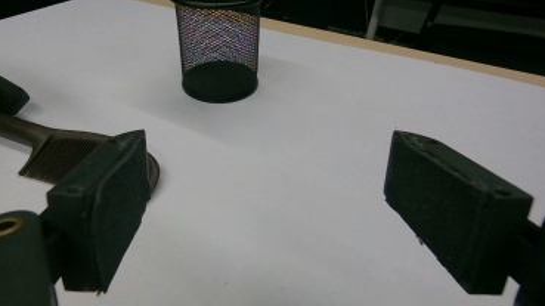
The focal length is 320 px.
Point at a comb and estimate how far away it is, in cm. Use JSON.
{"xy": [62, 147], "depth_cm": 25.6}
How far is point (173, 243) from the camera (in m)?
0.200
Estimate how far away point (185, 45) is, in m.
0.298
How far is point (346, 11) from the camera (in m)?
1.930
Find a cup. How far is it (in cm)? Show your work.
Pixel: (229, 51)
Edge pixels: (179, 41), (257, 41)
Size in the image = 257 - 179 = 78 px
Physical size: about 7.4 cm
Distance from the camera = focal length * physical size / size in the image = 320 * 7.4 / 78 = 30.4 cm
